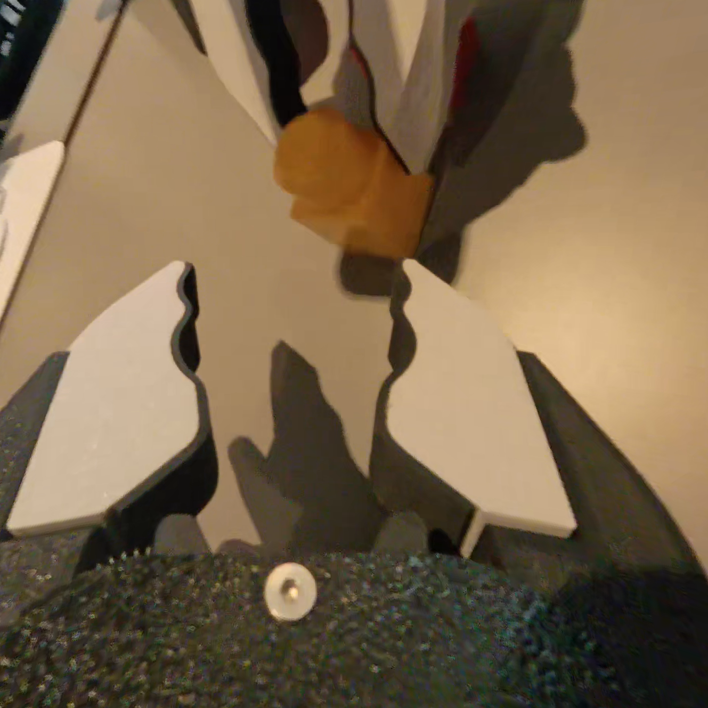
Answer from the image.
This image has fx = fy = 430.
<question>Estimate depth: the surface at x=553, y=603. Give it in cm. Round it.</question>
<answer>The range from the camera to the surface at x=553, y=603 is 6 cm.</answer>
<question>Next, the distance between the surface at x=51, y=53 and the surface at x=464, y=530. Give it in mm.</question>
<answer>Between the surface at x=51, y=53 and the surface at x=464, y=530, the distance is 621 mm.</answer>
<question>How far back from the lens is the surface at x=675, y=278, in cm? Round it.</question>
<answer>The distance between the lens and the surface at x=675, y=278 is 13 cm.</answer>
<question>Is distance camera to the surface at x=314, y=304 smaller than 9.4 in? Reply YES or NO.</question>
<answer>YES</answer>
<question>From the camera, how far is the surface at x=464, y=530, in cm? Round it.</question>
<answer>The depth of the surface at x=464, y=530 is 7 cm.</answer>
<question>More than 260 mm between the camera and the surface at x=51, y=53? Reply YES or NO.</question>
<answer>YES</answer>
